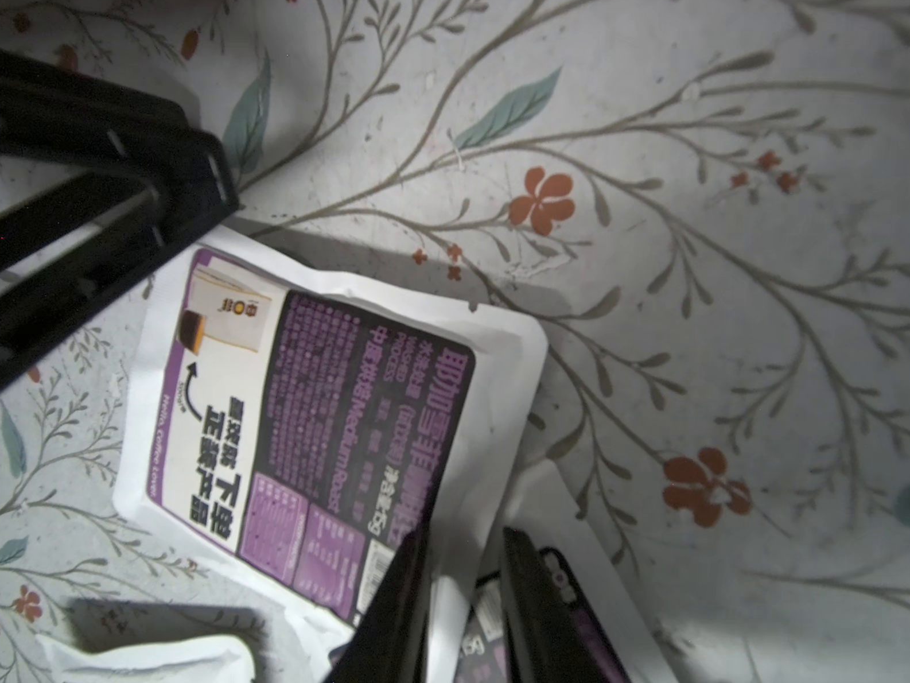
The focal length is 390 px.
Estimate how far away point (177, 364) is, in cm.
12.5
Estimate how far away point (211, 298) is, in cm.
11.9
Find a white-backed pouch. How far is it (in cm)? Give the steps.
Position in the image: (317, 387)
Endpoints: (269, 596), (361, 277)
Size in the image = sqrt((361 - 269)^2 + (596 - 277)^2) = 332 px
Physical size: about 9.8 cm
Depth = focal length * physical size / size in the image = 390 * 9.8 / 332 = 11.5 cm
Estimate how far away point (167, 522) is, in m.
0.13
